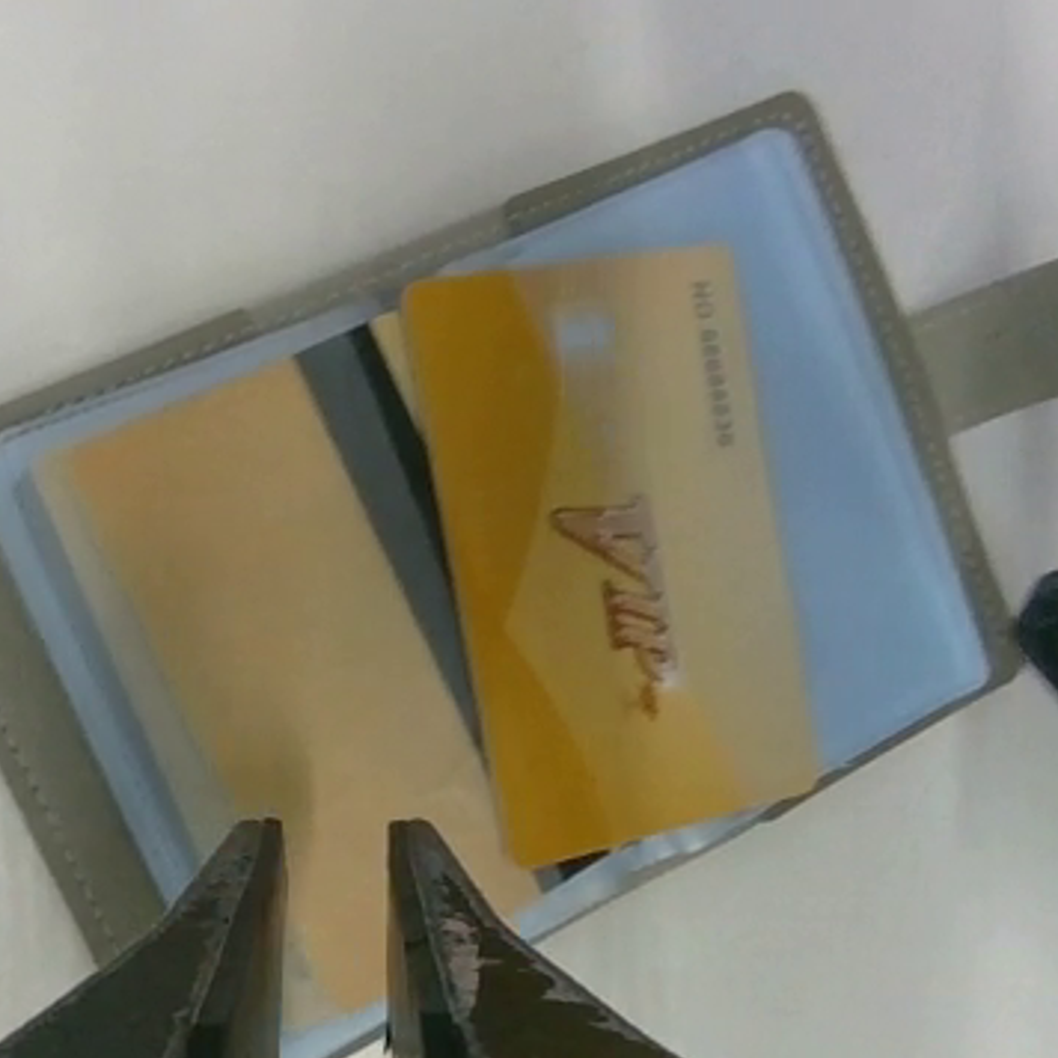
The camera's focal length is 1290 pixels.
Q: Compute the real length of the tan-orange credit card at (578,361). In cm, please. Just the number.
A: 8.5
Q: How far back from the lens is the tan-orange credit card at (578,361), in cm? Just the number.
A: 18.7
